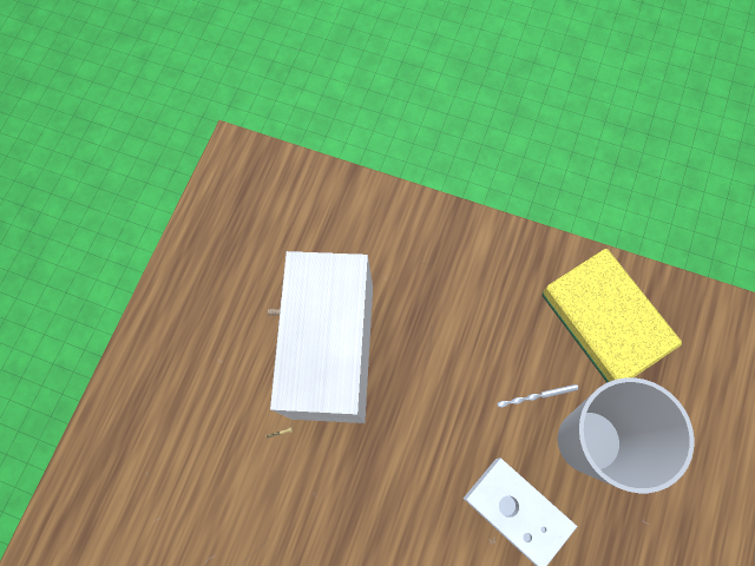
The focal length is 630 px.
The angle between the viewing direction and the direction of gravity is 17 deg.
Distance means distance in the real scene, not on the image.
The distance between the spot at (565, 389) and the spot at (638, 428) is 6.8cm.
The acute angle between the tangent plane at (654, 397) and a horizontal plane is 84 deg.
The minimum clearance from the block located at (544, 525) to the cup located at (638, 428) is 3.4cm.
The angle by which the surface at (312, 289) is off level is 0 deg.
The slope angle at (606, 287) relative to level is 0 deg.
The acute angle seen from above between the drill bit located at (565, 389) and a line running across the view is 12 deg.
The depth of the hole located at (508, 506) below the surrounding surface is 1.7cm.
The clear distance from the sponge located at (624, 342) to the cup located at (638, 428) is 2.1cm.
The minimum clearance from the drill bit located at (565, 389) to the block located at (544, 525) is 4.3cm.
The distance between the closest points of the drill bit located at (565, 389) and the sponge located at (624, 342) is 2.3cm.
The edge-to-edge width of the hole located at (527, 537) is 0.7cm.
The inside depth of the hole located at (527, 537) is 0.7cm.
